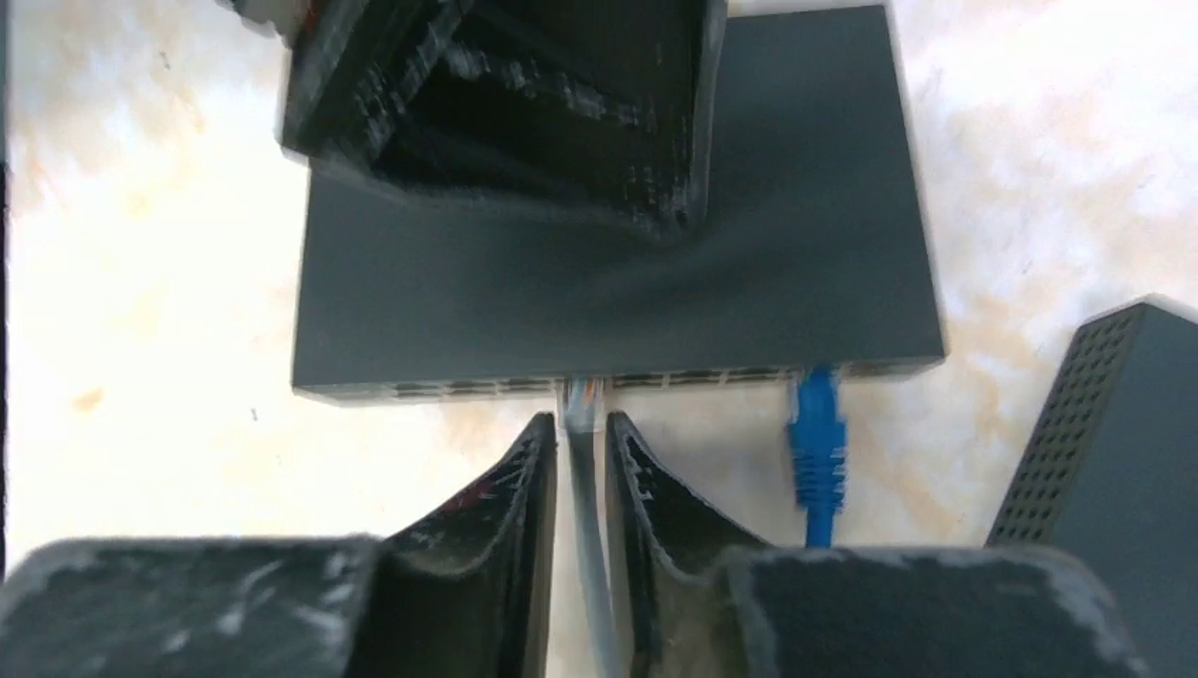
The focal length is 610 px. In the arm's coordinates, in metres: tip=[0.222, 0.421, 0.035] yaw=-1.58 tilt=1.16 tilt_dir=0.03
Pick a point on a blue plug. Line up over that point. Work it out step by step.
Blue plug: at (815, 428)
Going straight down, the gripper lands at: (583, 427)
Gap right in the image ≈ 0.056 m
Gap up in the image ≈ 0.000 m
Image right, in the arm's axes = (cos(yaw), sin(yaw)) = (cos(-1.58), sin(-1.58)) = (-0.009, -1.000)
Image up, in the arm's axes = (-sin(yaw), cos(yaw)) = (1.000, -0.009)
Move = gap right × image right + gap up × image up = 0.056 × (-0.009, -1.000) + 0.000 × (1.000, -0.009) = (-0.001, -0.056) m
New position = tip + move = (0.222, 0.421) + (-0.001, -0.056) = (0.221, 0.365) m
Length of the move = √((-0.001)² + (-0.056)²) = 0.056 m
Lined up before moving (within 0.02 m)? 0.056 ≥ 0.02, so no
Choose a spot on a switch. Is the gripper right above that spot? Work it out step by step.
Switch: at (791, 240)
Going straight down, the gripper lands at: (583, 427)
Gap right in the image ≈ 0.052 m
Gap up in the image ≈ 0.043 m
Image right, in the arm's axes = (cos(yaw), sin(yaw)) = (cos(-1.58), sin(-1.58)) = (-0.009, -1.000)
Image up, in the arm's axes = (-sin(yaw), cos(yaw)) = (1.000, -0.009)
Move = gap right × image right + gap up × image up = 0.052 × (-0.009, -1.000) + 0.043 × (1.000, -0.009) = (0.043, -0.052) m
New position = tip + move = (0.222, 0.421) + (0.043, -0.052) = (0.265, 0.369) m
Length of the move = √(0.043² + (-0.052)²) = 0.067 m
Lined up (within 0.02 m)? 0.067 ≥ 0.02, so no
